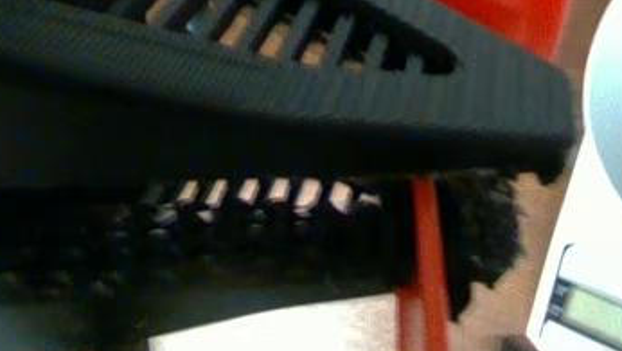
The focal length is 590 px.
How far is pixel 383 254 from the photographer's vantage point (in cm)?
7.9

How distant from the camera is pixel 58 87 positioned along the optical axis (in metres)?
0.047

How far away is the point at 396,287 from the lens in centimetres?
7.8

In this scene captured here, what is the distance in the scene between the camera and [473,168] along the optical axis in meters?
0.062

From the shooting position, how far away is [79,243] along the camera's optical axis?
0.272 feet

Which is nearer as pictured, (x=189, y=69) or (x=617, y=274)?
(x=189, y=69)

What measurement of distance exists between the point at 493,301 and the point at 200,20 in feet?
0.902

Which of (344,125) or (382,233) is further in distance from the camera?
(382,233)

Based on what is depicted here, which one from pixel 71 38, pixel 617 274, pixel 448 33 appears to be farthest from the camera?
pixel 617 274

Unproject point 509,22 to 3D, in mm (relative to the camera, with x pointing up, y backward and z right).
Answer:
(24, -88, 31)

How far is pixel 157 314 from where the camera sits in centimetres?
8.0

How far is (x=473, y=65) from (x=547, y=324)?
0.792ft

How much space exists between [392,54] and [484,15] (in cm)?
2.5

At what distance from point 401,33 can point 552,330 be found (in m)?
0.243

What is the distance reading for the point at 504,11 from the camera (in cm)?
8.8

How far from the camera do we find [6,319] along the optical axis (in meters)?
0.078

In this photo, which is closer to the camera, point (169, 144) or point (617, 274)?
point (169, 144)

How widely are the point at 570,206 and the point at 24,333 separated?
23.3 cm

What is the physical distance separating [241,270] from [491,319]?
26.0cm

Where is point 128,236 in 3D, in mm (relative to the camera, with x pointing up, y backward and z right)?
(-9, -84, -26)

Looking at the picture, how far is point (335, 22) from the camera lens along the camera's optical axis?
2.85 inches

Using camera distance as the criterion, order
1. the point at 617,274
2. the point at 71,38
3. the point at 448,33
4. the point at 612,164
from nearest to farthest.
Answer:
the point at 71,38
the point at 448,33
the point at 612,164
the point at 617,274

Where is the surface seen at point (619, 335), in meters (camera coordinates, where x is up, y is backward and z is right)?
(-0.070, -0.253, 0.135)
